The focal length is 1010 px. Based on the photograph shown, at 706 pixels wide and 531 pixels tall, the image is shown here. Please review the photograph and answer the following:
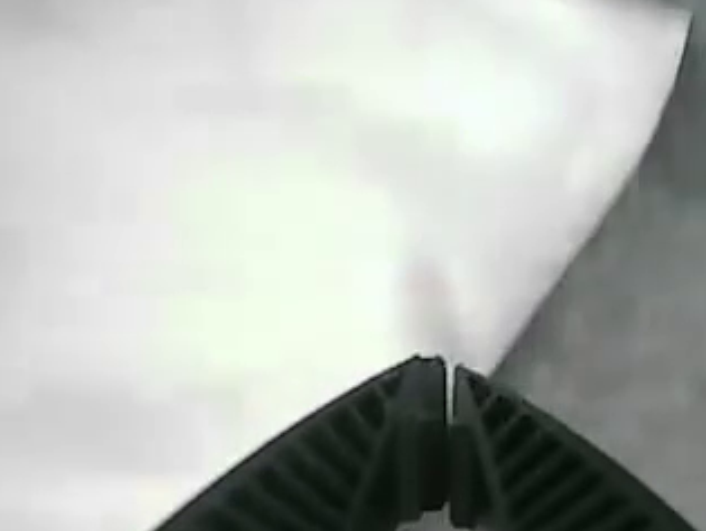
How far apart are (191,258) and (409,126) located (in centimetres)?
4.4

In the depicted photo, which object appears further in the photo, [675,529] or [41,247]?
[41,247]

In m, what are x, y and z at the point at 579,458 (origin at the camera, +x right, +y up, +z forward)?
(0.025, -0.021, 0.109)

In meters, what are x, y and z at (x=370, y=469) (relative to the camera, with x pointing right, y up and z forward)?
(0.002, -0.022, 0.110)

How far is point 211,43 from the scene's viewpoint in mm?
167

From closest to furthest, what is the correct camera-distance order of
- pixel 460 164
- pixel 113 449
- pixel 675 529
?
pixel 675 529, pixel 460 164, pixel 113 449

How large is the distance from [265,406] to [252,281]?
0.023m

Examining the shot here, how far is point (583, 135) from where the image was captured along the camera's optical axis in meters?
0.163

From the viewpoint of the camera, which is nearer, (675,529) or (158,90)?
(675,529)

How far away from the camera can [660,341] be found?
0.571 feet

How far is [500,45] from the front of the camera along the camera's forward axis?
0.527 ft

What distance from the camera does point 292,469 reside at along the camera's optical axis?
0.111m

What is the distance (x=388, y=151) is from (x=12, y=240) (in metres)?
0.066

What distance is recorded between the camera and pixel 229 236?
0.178 m

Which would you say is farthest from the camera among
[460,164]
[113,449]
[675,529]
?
[113,449]

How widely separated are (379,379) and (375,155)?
0.052 metres

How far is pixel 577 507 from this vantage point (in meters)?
0.102

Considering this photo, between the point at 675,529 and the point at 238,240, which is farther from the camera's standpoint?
the point at 238,240

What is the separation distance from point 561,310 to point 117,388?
0.263ft

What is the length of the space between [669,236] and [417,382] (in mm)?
63

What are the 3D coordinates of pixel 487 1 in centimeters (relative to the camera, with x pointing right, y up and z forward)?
(2.1, 4.2, 15.9)

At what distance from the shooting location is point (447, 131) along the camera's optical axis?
0.545ft

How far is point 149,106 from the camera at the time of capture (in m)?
0.173
